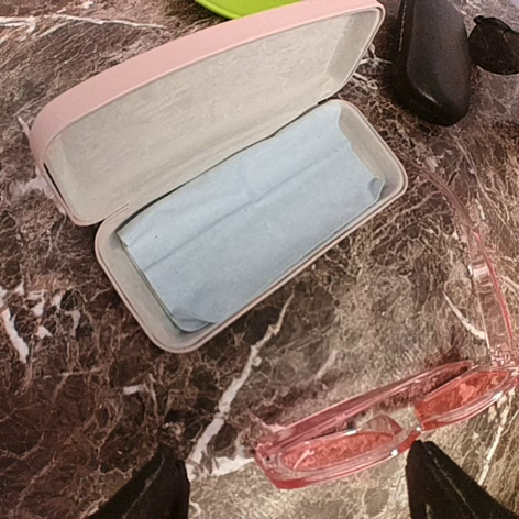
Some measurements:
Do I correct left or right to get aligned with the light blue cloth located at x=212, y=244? Left
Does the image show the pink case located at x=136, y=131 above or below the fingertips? Above
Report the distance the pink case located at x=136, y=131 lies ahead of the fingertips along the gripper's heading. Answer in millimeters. 81 mm
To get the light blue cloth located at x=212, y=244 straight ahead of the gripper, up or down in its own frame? Up
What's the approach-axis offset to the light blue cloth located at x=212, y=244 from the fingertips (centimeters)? 9.9 cm
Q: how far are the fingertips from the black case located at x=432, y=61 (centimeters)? 25.4 cm
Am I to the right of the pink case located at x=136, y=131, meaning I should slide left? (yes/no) Yes
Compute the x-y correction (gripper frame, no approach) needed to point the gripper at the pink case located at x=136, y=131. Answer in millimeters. Left 63 mm, then up 81 mm
